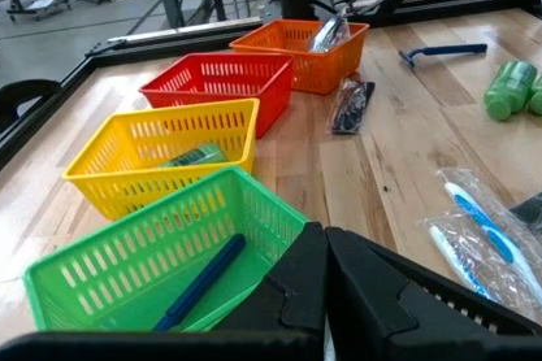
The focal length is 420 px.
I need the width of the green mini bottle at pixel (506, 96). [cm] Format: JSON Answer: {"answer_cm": 3.9}
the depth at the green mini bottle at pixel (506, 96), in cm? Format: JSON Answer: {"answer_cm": 44.8}
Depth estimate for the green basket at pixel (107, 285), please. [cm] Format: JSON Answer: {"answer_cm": 31.3}
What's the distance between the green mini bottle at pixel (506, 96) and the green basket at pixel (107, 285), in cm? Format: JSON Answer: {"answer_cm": 42.8}
